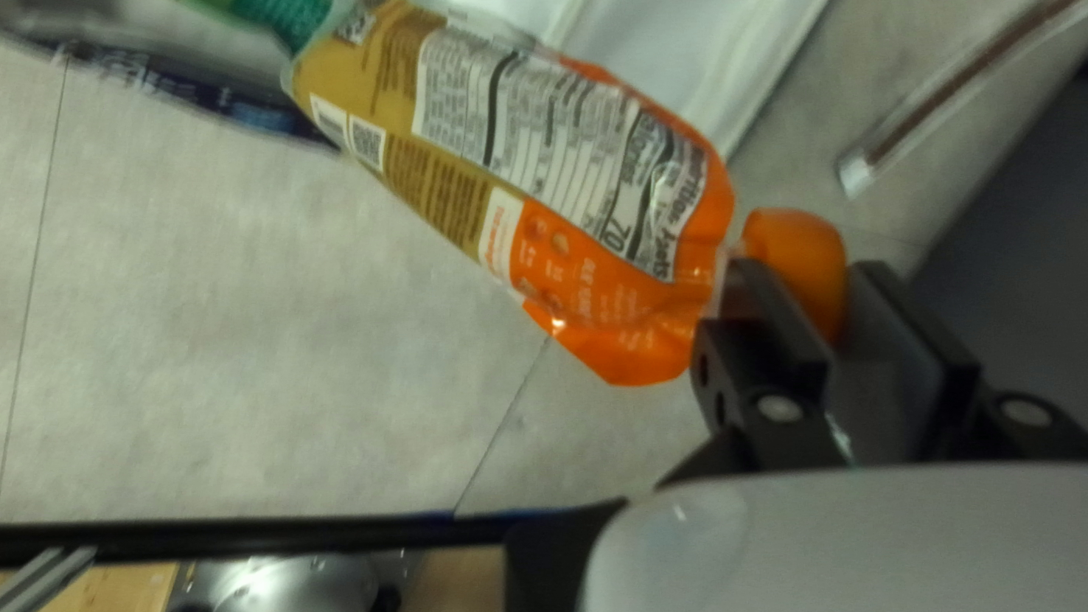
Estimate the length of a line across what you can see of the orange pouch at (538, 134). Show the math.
Physical span ≈ 5.4 cm
Endpoints: (448, 241), (597, 66)
Apparent span = √((597 − 448)² + (241 − 66)²) = 230 px
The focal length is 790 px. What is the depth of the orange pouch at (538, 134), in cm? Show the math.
Depth = focal length × physical span / apparent span = 790 × 5.4 / 230 = 18.5 cm
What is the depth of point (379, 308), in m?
0.468
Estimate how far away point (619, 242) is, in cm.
16.6
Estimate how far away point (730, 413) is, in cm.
12.5
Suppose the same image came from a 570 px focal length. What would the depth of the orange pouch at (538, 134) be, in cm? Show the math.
Depth = focal length × physical span / apparent span = 570 × 5.4 / 230 = 13.4 cm
